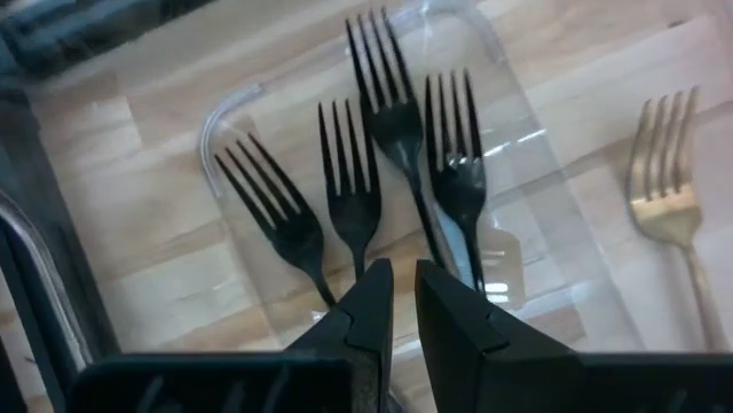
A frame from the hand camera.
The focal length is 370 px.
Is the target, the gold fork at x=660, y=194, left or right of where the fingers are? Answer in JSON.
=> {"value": "right"}
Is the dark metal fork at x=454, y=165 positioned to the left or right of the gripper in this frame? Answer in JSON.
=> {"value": "right"}
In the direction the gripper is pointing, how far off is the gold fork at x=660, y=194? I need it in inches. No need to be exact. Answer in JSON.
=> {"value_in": 2}
